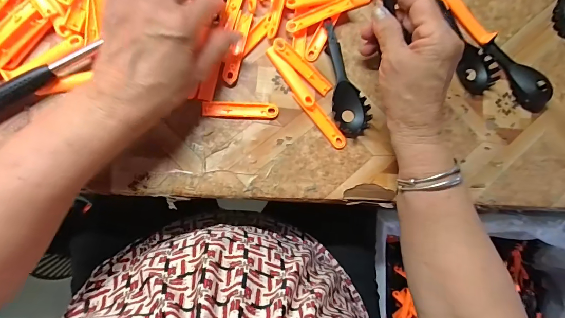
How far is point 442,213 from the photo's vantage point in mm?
293

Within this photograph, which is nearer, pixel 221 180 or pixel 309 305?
pixel 309 305

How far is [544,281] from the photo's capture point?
1044mm

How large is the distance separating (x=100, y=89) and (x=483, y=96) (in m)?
0.392

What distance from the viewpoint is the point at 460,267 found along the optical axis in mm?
292

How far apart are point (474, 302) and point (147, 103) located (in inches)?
12.79

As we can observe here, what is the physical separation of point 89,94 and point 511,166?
431 millimetres

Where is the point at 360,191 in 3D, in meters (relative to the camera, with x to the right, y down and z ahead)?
(0.083, 0.034, 0.344)

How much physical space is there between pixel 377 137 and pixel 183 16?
0.736 ft

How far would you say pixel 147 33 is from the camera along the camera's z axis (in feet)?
0.805

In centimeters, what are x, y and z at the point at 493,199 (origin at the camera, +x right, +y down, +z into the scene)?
(23.7, 4.5, 36.5)

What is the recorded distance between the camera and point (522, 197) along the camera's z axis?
14.51 inches

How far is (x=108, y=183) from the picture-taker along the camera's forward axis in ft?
1.010

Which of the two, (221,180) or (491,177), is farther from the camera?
(491,177)

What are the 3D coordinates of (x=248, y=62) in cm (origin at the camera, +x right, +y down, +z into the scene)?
(-3.5, -10.2, 34.2)

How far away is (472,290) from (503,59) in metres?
0.261

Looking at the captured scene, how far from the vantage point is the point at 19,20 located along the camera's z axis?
11.86 inches

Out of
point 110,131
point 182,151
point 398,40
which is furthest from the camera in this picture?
point 182,151

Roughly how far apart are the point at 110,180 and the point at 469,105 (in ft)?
1.283

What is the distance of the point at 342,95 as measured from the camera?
34.6cm

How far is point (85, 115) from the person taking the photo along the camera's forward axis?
240 mm

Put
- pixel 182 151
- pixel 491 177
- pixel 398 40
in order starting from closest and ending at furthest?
pixel 398 40 → pixel 182 151 → pixel 491 177
